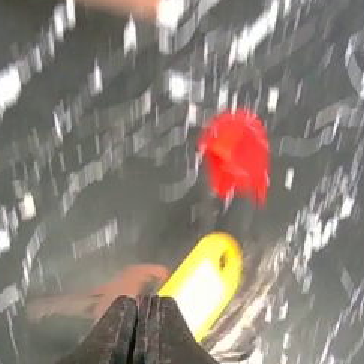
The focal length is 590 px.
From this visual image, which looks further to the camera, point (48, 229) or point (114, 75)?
point (114, 75)

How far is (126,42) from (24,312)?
0.534ft

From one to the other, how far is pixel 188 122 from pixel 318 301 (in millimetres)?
124

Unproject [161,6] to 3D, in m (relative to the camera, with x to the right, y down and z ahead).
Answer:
(-0.012, -0.101, 0.354)

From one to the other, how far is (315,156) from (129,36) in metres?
0.128

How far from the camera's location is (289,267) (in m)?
0.324

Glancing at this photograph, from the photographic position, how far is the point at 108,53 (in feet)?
1.131

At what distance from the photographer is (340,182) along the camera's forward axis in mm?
344

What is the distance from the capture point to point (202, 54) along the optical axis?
1.160 feet

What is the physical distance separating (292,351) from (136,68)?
0.593 feet

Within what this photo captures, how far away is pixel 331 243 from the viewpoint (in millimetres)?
332

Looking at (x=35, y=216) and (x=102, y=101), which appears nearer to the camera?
(x=35, y=216)

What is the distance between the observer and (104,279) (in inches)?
12.10

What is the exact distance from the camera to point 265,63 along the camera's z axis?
0.358 m

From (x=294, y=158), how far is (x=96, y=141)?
0.371 ft

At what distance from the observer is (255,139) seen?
342mm

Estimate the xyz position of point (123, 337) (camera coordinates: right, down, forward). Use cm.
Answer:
(-1.1, 3.0, 11.0)

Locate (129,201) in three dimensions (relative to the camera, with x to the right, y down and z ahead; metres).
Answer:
(-0.029, 0.011, 0.321)

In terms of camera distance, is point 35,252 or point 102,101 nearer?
point 35,252

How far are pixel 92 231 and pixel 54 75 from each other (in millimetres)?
92

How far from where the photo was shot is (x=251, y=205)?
1.087 ft
